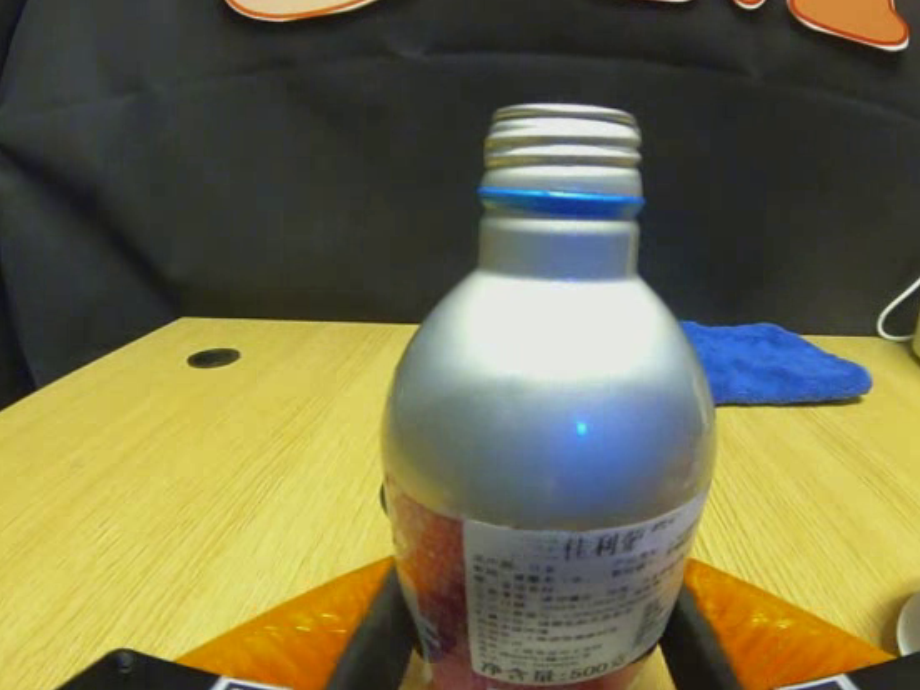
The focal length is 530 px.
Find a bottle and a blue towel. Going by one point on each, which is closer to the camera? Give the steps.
Bottle: at (549, 415), depth ≈ 7.7 cm
Blue towel: at (764, 365), depth ≈ 42.3 cm
Depths: 7.7 < 42.3
Closer: bottle
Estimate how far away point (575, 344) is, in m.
0.081
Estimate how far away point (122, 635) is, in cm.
14.1
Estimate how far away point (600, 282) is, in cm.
8.7
